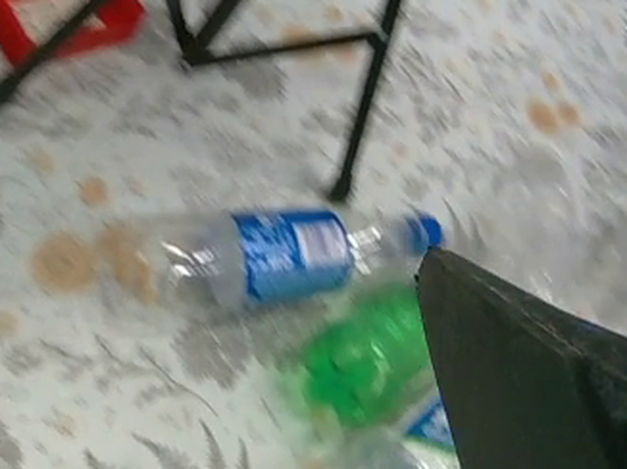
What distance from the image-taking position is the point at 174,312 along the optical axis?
47.2cm

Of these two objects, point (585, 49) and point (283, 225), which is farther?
point (585, 49)

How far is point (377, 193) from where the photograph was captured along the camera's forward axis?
1.970ft

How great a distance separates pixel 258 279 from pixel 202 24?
0.183 metres

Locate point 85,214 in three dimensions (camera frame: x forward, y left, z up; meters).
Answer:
(0.465, 0.144, 0.012)

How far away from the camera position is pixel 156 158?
0.508 metres

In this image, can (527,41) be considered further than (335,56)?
Yes

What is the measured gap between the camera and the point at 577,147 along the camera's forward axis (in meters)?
0.759

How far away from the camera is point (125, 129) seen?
503 mm

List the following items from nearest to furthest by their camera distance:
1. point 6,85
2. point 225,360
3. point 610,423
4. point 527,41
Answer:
1. point 610,423
2. point 6,85
3. point 225,360
4. point 527,41

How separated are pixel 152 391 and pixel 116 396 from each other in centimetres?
2.3

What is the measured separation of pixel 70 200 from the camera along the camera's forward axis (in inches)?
18.21

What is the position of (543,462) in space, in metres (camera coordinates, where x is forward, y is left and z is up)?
(0.103, -0.029, -0.029)

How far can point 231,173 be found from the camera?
536 millimetres

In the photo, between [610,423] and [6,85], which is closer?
[610,423]

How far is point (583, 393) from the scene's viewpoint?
0.092 m

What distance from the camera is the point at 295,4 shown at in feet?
2.096

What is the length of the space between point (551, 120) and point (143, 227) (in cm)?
44.6

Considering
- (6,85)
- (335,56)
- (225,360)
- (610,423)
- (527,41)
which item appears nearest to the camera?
(610,423)

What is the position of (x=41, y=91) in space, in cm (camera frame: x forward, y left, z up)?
(48.0, 18.1, 9.5)

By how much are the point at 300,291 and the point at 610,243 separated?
33.6cm

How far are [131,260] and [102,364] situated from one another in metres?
0.069

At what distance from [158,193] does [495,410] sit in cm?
40.5
